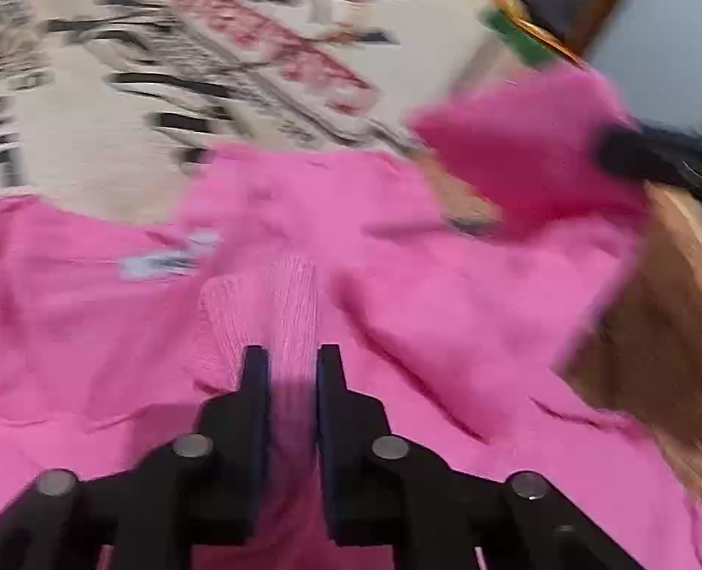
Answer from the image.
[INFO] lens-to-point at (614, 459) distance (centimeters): 19.2
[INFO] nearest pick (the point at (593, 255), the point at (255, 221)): point at (593, 255)
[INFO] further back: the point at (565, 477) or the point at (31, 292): point at (565, 477)
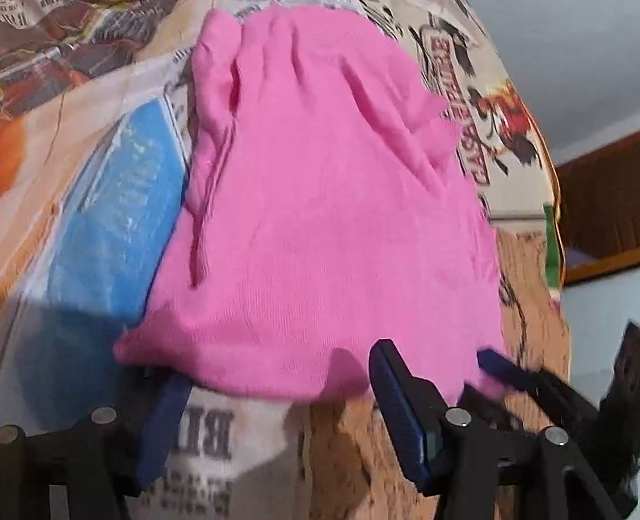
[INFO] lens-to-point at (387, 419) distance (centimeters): 9.3
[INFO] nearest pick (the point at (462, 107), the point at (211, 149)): point at (211, 149)
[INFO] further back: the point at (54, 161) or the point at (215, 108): point at (215, 108)
